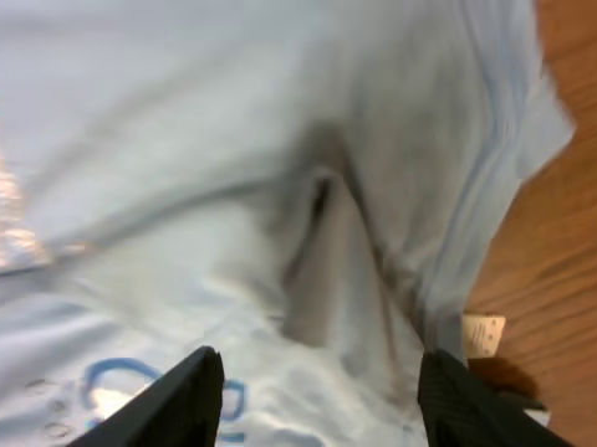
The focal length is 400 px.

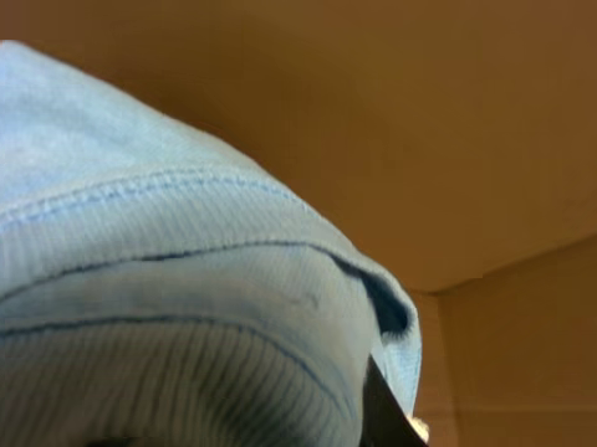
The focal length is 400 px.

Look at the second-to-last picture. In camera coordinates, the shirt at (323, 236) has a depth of 7.3 inches.
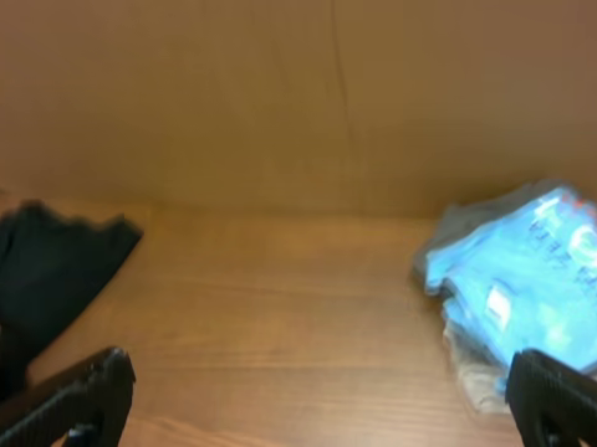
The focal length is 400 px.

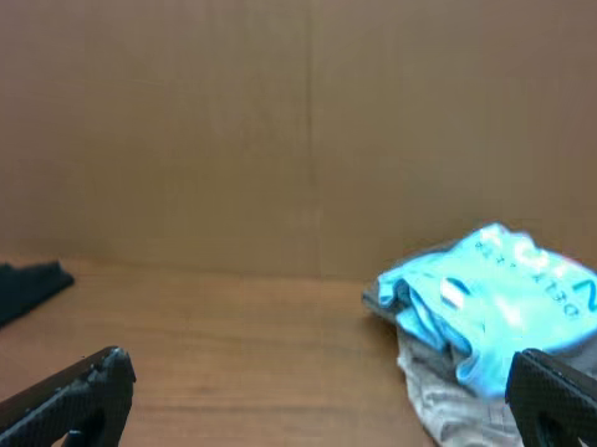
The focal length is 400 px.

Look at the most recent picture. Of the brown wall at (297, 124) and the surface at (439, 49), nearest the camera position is the surface at (439, 49).
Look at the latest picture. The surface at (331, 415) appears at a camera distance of 17.9 inches.
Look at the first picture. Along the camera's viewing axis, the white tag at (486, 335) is 7.9 inches out.
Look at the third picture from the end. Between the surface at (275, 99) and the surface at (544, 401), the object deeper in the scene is the surface at (544, 401).
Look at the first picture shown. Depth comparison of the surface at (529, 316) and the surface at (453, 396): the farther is the surface at (529, 316).
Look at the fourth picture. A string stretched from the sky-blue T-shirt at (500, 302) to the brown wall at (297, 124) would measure 13.8 inches.
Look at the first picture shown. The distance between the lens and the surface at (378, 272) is 7.6 inches.
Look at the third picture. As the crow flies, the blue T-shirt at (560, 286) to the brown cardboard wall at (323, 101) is 13.9 inches.
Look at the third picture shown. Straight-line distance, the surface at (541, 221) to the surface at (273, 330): 16.0 inches.
